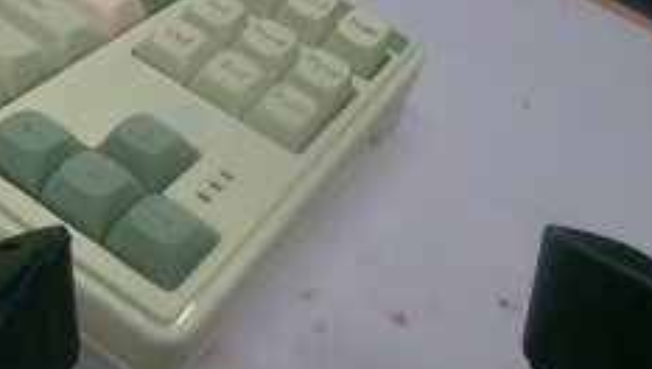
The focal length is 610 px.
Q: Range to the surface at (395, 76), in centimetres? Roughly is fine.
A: approximately 21 centimetres
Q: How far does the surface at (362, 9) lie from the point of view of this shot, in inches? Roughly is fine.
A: approximately 8 inches
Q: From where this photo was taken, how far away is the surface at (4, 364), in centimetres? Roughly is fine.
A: approximately 7 centimetres
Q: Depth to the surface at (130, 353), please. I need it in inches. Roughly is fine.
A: approximately 5 inches
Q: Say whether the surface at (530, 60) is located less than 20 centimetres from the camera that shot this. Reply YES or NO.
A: NO
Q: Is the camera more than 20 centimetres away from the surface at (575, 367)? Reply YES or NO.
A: NO
